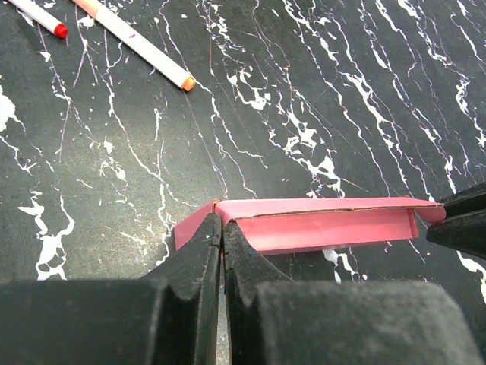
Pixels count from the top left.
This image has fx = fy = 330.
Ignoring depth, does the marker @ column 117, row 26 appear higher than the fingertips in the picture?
Yes

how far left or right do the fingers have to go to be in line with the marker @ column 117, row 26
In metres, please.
Left 0.083 m

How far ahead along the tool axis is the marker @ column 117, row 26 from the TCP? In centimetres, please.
About 17.7 cm

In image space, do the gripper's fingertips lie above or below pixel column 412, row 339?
Above

